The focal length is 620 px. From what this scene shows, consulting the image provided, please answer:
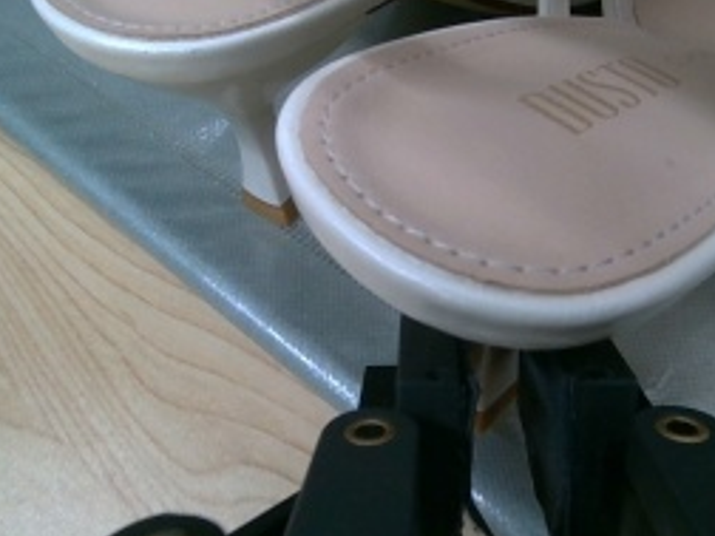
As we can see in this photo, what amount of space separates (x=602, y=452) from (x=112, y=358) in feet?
0.416

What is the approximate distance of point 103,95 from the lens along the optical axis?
7.87 inches

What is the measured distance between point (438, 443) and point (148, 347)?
0.106 metres

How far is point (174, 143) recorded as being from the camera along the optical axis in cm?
18.5

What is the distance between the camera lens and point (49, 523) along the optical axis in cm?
14.3

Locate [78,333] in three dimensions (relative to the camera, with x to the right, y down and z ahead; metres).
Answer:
(-0.070, 0.017, 0.165)

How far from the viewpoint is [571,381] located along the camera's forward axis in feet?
0.226

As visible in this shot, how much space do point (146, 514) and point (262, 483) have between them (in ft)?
0.086

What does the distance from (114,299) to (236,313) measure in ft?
0.115

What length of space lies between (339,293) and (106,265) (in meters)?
0.066

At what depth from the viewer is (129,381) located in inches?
6.12

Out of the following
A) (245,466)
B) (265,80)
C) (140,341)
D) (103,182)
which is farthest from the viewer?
(103,182)

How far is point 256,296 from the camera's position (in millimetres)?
156

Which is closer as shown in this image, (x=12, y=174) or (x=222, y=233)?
(x=222, y=233)

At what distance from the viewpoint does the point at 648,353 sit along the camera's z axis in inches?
5.07

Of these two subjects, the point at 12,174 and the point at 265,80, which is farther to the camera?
the point at 12,174

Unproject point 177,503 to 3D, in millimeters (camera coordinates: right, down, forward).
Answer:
(-39, 51, 139)

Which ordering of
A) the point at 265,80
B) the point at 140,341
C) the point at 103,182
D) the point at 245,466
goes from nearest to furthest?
the point at 265,80
the point at 245,466
the point at 140,341
the point at 103,182

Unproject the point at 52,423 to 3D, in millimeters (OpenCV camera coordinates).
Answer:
(-71, 37, 155)

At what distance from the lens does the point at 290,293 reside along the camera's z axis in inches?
6.07

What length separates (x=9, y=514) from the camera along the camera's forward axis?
5.74 inches

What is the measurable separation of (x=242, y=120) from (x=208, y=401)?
6.5 centimetres

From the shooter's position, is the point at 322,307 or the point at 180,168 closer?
the point at 322,307
